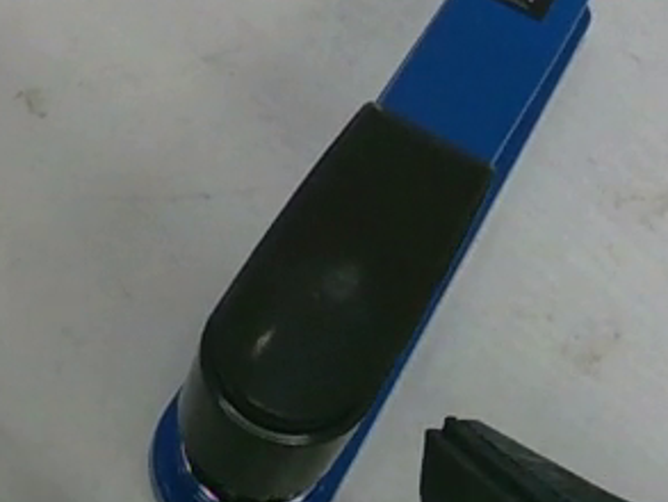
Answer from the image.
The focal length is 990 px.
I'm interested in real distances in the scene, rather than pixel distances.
### Determine the distance from the point at (x=28, y=169) to the point at (x=274, y=21). Roughly is fine.
70 mm

### Estimate depth: the point at (x=220, y=475). Roughly is fine.
154 mm

### Please compute the straight-line distance between the point at (x=263, y=311) and the point at (x=343, y=163). Roughly is fine.
32 mm

### Measure how much further back the point at (x=28, y=169) is relative to the point at (x=343, y=163). Roughly is fine.
51 mm

### The point at (x=263, y=311) is how far from the camera? Roughly is fine.
146 mm

### How far does the camera sit from the point at (x=101, y=53)? Roughly is fine.
231 mm

